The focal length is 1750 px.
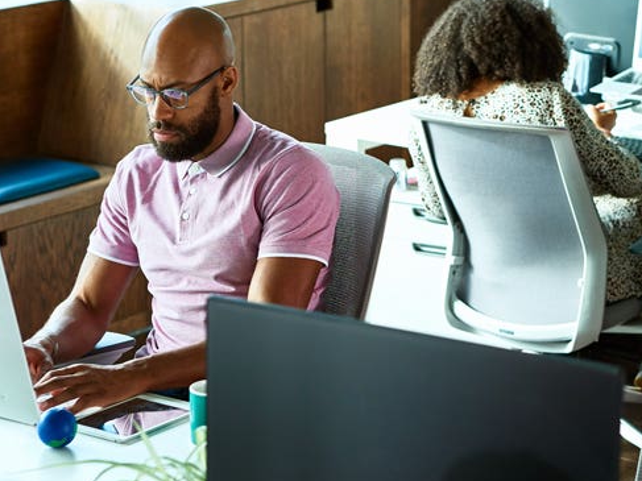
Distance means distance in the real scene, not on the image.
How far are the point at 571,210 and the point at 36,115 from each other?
250 cm

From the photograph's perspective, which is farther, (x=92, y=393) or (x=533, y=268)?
(x=533, y=268)

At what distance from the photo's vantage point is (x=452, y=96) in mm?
4333

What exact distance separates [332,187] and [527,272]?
109cm

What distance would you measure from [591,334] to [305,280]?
1.22m

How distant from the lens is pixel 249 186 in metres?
3.16

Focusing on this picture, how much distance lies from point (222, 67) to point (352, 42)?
3311mm

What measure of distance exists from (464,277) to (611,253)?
372 mm

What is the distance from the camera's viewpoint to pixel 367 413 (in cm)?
188

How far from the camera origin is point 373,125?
16.1ft

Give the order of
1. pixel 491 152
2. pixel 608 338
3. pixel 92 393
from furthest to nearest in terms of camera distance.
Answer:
pixel 608 338 > pixel 491 152 > pixel 92 393

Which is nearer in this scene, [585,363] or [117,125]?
[585,363]

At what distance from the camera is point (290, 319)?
6.29 feet

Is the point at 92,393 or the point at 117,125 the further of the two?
the point at 117,125

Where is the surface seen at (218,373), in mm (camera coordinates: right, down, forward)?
(-115, 150, 1974)

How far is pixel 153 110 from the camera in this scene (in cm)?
312

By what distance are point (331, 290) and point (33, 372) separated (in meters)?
0.55

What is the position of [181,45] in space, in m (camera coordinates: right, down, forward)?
(-0.24, -0.34, 3.10)

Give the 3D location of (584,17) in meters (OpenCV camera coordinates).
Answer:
(0.82, -0.69, 5.43)

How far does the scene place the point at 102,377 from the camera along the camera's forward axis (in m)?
2.90

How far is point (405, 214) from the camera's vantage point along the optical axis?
457 centimetres

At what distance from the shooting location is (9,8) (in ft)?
18.7

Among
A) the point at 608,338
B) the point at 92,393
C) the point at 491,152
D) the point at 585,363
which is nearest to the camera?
the point at 585,363
